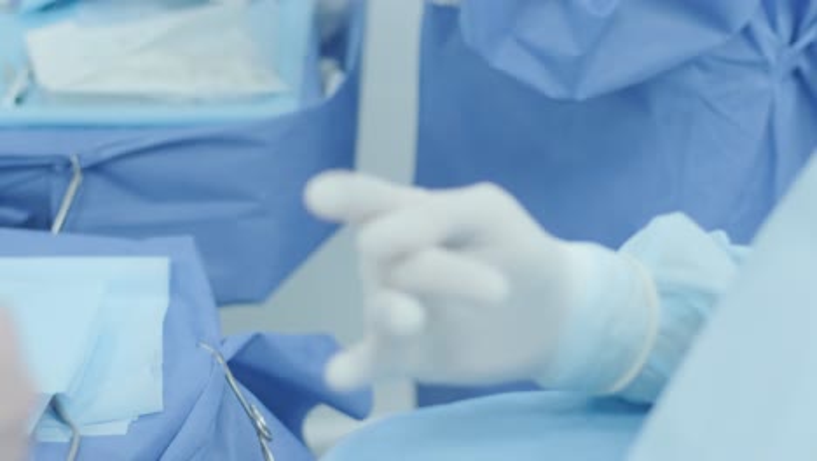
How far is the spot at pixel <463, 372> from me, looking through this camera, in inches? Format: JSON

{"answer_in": 42.6}

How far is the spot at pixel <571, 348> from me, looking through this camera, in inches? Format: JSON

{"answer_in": 44.9}

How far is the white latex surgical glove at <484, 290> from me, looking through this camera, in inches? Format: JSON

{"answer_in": 38.7}

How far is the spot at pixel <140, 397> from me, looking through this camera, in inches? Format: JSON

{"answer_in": 52.1}

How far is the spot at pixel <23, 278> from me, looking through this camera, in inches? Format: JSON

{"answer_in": 56.9}

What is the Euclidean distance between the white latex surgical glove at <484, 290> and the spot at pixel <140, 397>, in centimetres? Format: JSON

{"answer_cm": 42.9}

